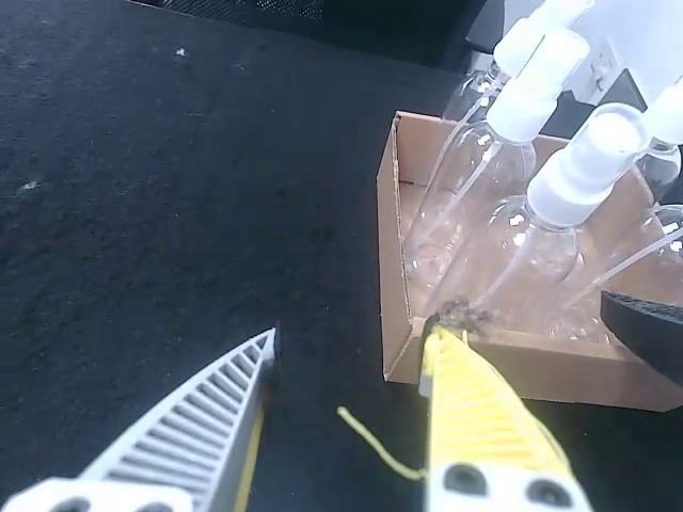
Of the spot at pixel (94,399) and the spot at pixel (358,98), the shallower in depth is the spot at pixel (94,399).
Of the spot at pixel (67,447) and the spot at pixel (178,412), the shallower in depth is the spot at pixel (178,412).
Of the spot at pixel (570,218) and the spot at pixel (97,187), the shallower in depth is the spot at pixel (570,218).
